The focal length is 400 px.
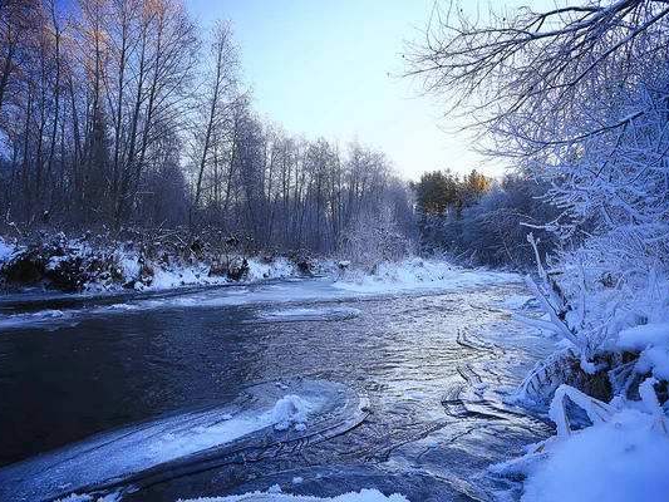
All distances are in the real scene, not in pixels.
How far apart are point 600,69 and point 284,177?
3989cm

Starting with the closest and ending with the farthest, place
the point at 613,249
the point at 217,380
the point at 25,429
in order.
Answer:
the point at 25,429 → the point at 613,249 → the point at 217,380

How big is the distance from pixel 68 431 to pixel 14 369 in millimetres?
2474

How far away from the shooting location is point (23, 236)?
12.6 meters

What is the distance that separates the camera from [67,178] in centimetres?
2101

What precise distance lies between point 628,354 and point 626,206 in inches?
57.7

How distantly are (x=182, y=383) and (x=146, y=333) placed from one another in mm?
3212

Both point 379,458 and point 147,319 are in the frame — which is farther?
point 147,319

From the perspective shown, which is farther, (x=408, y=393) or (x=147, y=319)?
(x=147, y=319)

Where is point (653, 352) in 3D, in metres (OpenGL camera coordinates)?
(2.41, -0.76, -3.10)

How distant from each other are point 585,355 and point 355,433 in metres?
2.34

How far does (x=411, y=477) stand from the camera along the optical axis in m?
2.80

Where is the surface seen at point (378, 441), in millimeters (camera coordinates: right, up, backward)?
(368, -1617, -3393)

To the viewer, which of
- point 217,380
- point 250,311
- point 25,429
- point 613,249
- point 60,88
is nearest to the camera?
point 25,429

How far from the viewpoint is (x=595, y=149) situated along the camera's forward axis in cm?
345

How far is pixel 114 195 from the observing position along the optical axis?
667 inches

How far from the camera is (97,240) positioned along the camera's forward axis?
13.9m

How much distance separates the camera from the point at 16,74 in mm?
15517

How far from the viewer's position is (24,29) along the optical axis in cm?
1356

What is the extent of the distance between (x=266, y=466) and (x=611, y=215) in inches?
174

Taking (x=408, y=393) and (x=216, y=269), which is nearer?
(x=408, y=393)

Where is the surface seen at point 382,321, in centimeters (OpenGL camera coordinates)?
(114, -172, -969)

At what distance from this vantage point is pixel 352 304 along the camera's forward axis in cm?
1275
